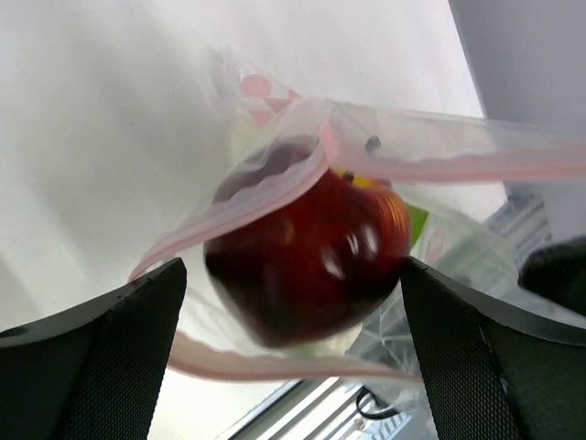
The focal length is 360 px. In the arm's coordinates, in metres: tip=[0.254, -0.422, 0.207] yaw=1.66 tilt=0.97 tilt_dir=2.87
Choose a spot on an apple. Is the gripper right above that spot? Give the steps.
Apple: pixel (311, 257)
Spot straight below the gripper: (291, 265)
Gap right in the picture ≈ -0.006 m, after correcting for the viewing angle (in raw pixels, the point is right of the landing spot)
Gap up in the picture ≈ 0.007 m
Picture right, in the arm's axes = (cos(yaw), sin(yaw)) = (cos(1.66), sin(1.66)) = (-0.089, 0.996)
Picture up, in the arm's axes = (-sin(yaw), cos(yaw)) = (-0.996, -0.089)
Move = gap right × picture right + gap up × picture up = -0.006 × (-0.089, 0.996) + 0.007 × (-0.996, -0.089) = (-0.006, -0.007) m
New position = tip + move = (0.254, -0.422) + (-0.006, -0.007) = (0.248, -0.429) m
Length of the move = √((-0.006)² + (-0.007)²) = 0.009 m
Lined up (within 0.02 m)? 0.009 < 0.02, so yes
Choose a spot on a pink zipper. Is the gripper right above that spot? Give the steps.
Pink zipper: pixel (247, 214)
Spot straight below the gripper: (291, 265)
Gap right in the picture ≈ -0.024 m
Gap up in the picture ≈ 0.021 m
Picture right, in the arm's axes = (cos(yaw), sin(yaw)) = (cos(1.66), sin(1.66)) = (-0.089, 0.996)
Picture up, in the arm's axes = (-sin(yaw), cos(yaw)) = (-0.996, -0.089)
Move = gap right × picture right + gap up × picture up = -0.024 × (-0.089, 0.996) + 0.021 × (-0.996, -0.089) = (-0.019, -0.026) m
New position = tip + move = (0.254, -0.422) + (-0.019, -0.026) = (0.235, -0.448) m
Length of the move = √((-0.019)² + (-0.026)²) = 0.032 m
Lined up (within 0.02 m)? 0.032 ≥ 0.02, so no
